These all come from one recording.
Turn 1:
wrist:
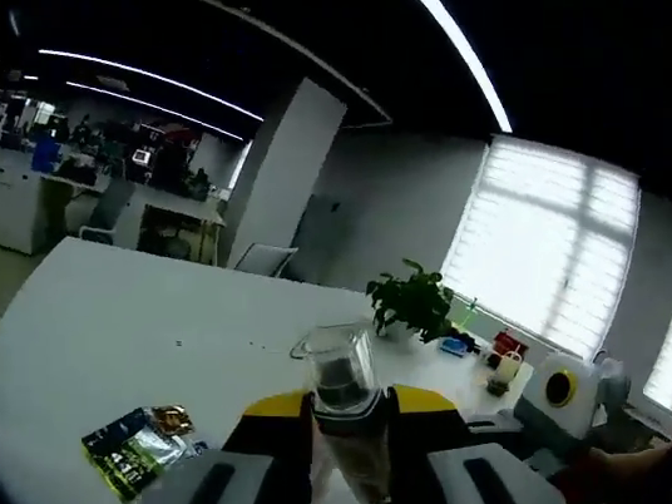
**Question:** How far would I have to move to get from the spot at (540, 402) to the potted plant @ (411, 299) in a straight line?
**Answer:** 0.87 metres

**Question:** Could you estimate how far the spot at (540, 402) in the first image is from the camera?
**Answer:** 0.13 metres

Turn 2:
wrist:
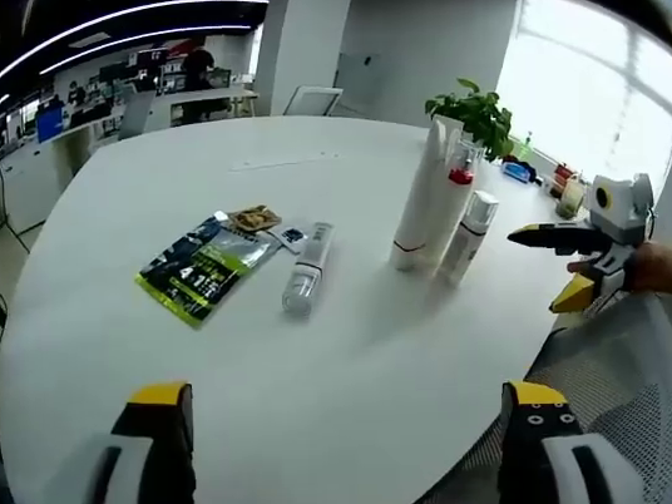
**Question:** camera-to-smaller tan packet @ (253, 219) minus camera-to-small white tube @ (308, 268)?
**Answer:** 0.10 metres

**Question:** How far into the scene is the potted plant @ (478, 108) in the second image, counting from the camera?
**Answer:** 0.78 metres

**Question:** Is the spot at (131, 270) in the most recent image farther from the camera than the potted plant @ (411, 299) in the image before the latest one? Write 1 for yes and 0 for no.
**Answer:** 0

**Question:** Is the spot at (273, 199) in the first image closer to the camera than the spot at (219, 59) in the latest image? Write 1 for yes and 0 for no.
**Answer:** 1

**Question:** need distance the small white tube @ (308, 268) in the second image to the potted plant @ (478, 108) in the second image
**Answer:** 0.94 metres

